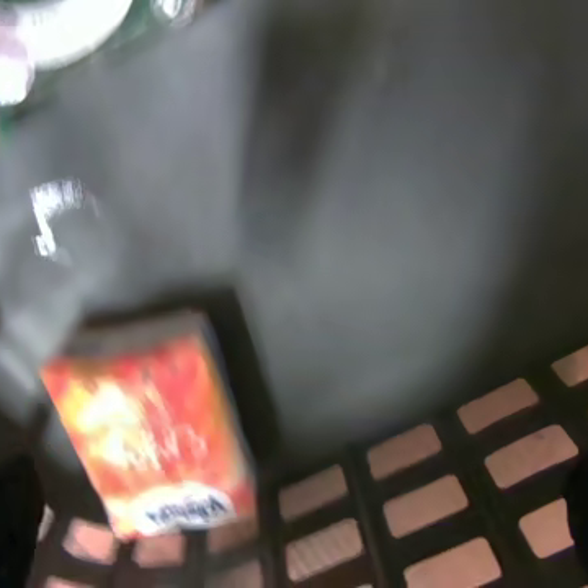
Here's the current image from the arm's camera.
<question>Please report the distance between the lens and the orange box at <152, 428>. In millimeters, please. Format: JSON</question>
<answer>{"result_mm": 166}</answer>
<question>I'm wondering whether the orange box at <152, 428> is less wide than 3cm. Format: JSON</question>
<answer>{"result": false}</answer>
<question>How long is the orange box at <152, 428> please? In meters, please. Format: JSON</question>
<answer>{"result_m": 0.075}</answer>
